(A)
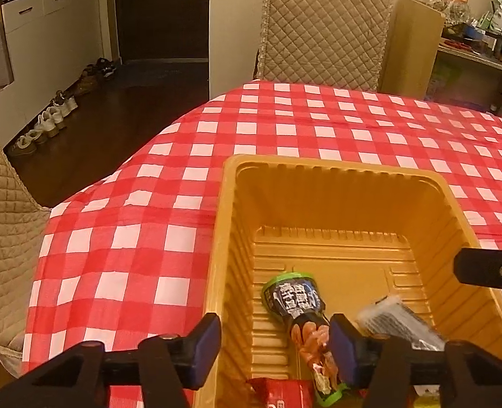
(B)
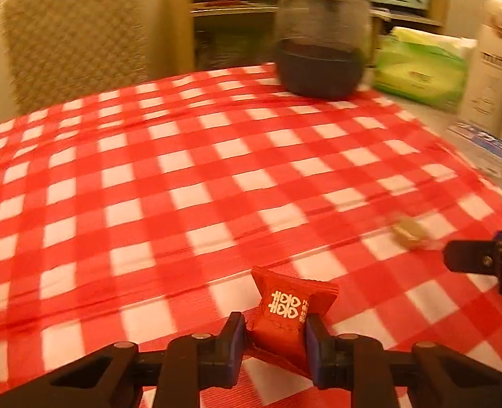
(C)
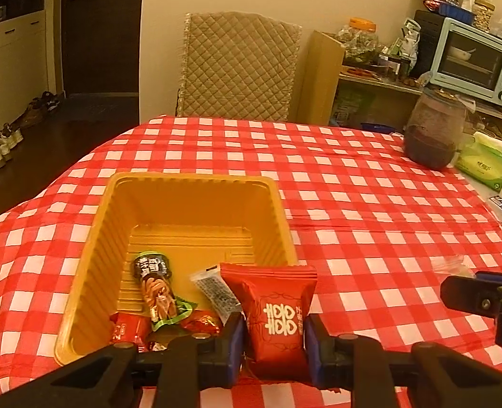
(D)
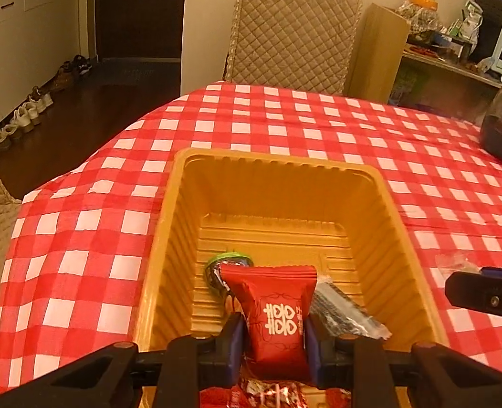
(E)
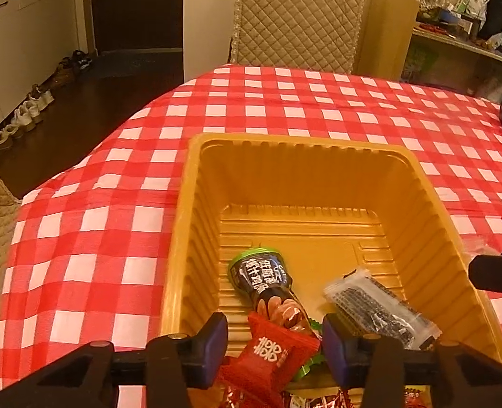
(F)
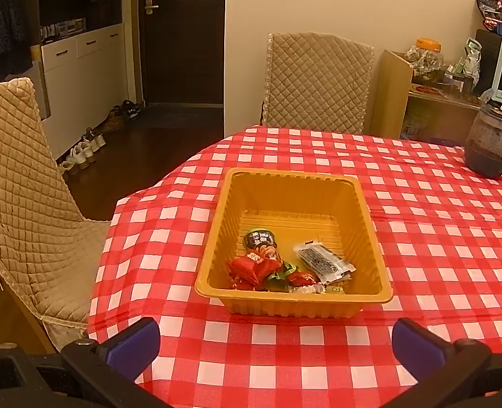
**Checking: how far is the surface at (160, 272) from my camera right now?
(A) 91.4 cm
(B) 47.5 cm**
B

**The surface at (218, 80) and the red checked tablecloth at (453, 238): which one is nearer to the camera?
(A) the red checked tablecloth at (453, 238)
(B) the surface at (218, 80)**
A

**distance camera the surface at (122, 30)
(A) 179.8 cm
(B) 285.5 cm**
B

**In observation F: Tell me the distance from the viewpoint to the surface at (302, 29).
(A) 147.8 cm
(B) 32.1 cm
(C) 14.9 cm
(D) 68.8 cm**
A

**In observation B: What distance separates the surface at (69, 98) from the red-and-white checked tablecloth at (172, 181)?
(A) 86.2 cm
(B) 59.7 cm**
A

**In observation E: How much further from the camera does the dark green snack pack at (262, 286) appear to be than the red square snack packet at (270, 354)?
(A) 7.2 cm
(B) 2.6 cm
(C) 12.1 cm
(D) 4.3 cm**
A

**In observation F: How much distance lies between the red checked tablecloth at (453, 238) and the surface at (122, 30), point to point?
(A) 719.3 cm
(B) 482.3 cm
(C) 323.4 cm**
C

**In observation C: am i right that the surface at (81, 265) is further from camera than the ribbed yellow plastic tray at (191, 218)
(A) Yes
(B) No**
B

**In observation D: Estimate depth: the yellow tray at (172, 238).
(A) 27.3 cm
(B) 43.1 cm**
A

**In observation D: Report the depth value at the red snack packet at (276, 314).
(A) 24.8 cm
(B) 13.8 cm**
B

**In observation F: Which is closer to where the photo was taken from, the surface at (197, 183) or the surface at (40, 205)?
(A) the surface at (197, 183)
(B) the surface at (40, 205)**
A

